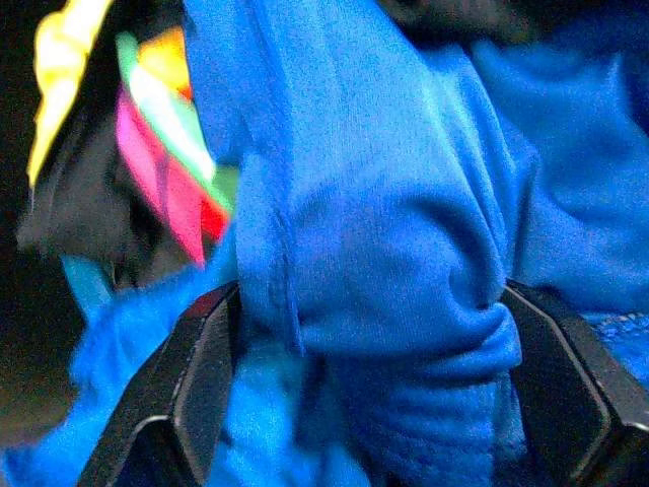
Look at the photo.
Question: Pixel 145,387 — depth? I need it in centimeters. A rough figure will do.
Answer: 7 centimeters

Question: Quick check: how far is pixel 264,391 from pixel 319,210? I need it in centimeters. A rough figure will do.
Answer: 5 centimeters

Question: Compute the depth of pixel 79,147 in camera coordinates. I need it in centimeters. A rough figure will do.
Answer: 14 centimeters

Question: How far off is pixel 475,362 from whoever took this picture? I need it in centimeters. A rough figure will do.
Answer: 8 centimeters

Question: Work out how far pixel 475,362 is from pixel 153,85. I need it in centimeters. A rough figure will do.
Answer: 12 centimeters

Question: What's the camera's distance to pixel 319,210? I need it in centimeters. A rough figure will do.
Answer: 8 centimeters

